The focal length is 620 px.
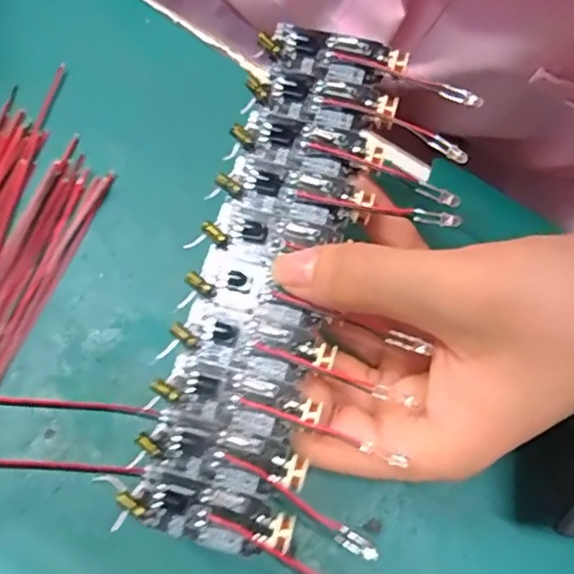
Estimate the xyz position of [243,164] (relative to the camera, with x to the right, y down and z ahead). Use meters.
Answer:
(-0.013, -0.038, 0.190)

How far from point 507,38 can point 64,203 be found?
17.0cm

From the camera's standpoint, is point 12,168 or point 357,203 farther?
point 12,168

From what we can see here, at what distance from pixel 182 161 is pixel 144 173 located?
16 millimetres

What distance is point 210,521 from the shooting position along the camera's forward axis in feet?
0.545

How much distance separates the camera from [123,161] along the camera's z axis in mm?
245

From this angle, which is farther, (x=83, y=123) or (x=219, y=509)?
(x=83, y=123)

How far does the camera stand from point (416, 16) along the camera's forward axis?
0.228m

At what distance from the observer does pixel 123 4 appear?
27.6cm

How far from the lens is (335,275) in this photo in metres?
0.160

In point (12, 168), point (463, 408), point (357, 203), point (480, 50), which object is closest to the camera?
point (463, 408)

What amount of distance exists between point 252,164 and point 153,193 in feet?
0.213

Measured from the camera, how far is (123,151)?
246mm

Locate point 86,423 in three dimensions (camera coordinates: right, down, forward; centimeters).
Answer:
(-6.9, 4.7, 21.1)

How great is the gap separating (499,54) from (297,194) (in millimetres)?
91

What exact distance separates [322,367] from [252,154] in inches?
2.72

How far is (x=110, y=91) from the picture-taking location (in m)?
0.257

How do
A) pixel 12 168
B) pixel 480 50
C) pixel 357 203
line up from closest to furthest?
pixel 357 203, pixel 480 50, pixel 12 168

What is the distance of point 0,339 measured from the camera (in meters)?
0.218

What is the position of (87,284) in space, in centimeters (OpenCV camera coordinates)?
(-7.4, -0.1, 22.8)

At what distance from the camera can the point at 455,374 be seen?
0.534 ft

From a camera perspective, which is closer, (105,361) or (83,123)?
(105,361)

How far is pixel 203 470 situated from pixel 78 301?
0.090 m
